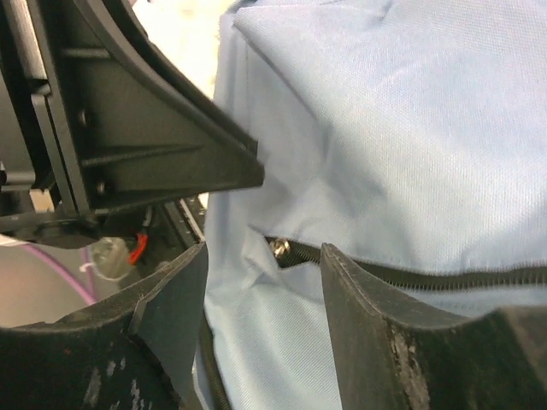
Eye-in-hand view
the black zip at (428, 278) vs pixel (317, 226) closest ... black zip at (428, 278)
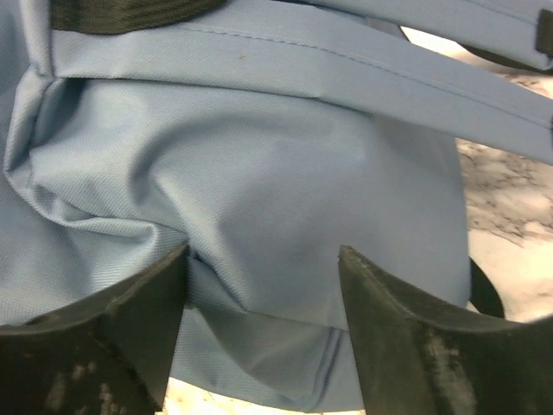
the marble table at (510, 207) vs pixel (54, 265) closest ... pixel (54, 265)
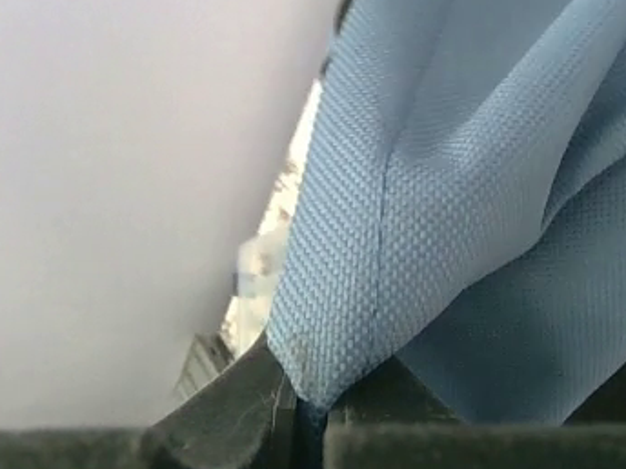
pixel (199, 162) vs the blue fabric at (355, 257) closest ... blue fabric at (355, 257)
